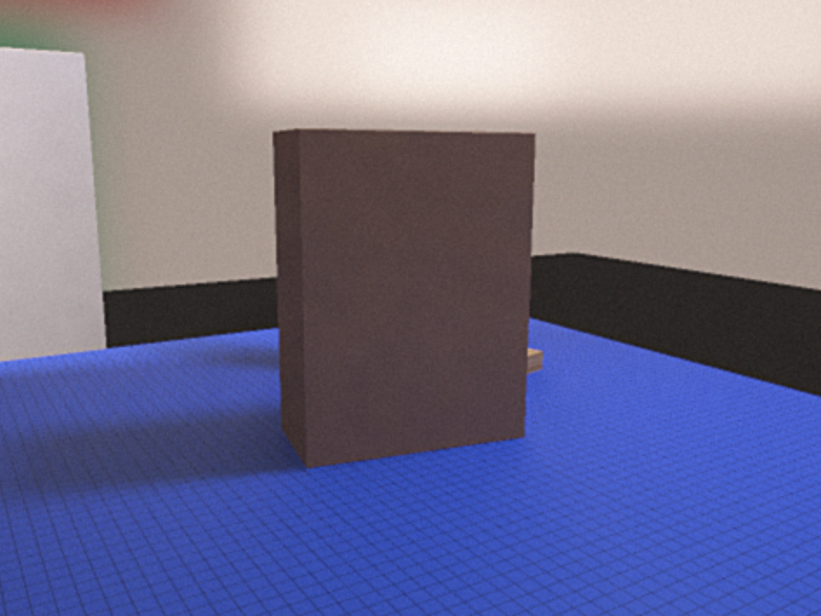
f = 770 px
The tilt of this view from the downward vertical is 79 degrees.
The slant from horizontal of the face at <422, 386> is 90 degrees.
